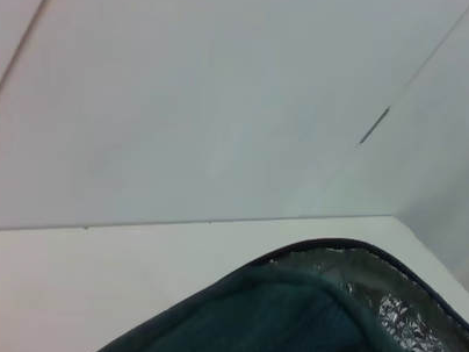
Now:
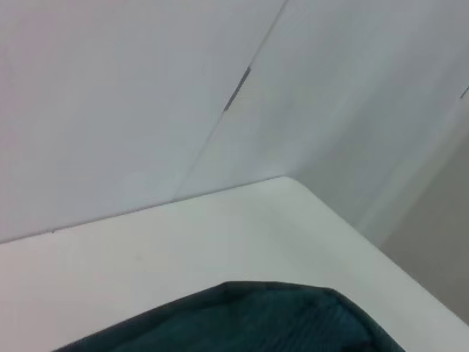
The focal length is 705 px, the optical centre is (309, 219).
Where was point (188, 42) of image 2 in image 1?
[349, 78]
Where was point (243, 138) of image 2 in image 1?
[367, 172]
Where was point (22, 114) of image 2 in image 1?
[218, 116]
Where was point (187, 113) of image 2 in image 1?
[331, 140]
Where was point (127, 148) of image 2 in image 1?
[280, 161]
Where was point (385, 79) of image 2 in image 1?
out of view
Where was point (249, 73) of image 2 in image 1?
[386, 114]
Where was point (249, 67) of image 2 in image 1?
[387, 108]
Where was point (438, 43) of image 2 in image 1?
out of view
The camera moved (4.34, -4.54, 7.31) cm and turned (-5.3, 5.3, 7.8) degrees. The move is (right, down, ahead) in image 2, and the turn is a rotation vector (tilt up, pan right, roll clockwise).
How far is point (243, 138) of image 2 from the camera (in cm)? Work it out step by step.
In image 1: (367, 172)
Lens distortion: small
Corrected for the turn = (367, 172) rotated by (5.3, -5.3, -7.8) degrees = (291, 103)
Parallax in x = 291 - 243 = 48 px
Pixels from centre = 291 - 309 = -18 px
Depth = (focal length · move right - pixels from centre · move ahead) / parallax = (705 · 4.34 - (-18) · 7.31) / 48 = (3059.7 - (-131.58)) / 48 = 3191.28 / 48 = 66.5 cm
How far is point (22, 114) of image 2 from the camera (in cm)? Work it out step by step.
In image 1: (218, 116)
Lens distortion: small
Corrected for the turn = (218, 116) rotated by (5.3, -5.3, -7.8) degrees = (130, 64)
Parallax in x = 130 - 22 = 108 px
Pixels from centre = 130 - 309 = -179 px
Depth = (focal length · move right - pixels from centre · move ahead) / parallax = (705 · 4.34 - (-179) · 7.31) / 108 = (3059.7 - (-1308.49)) / 108 = 4368.19 / 108 = 40.4 cm
